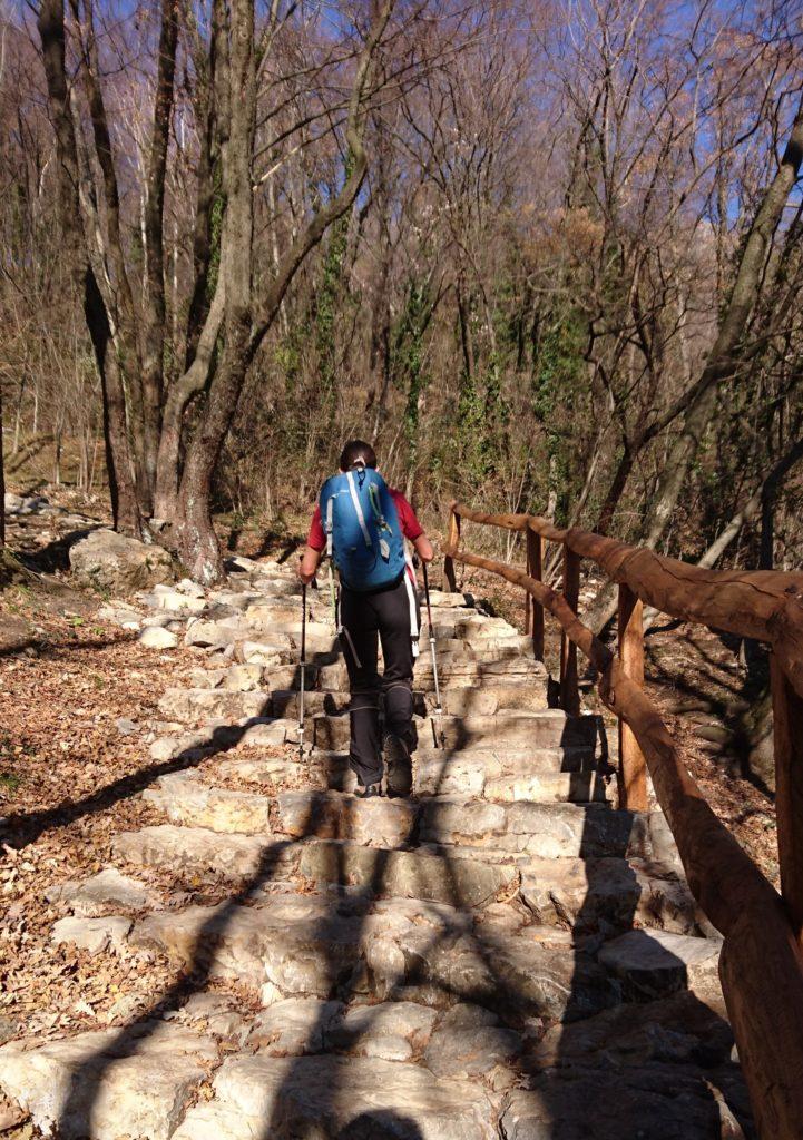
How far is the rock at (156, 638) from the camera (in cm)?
777.0
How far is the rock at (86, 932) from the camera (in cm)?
338.5
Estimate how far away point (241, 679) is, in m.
6.781
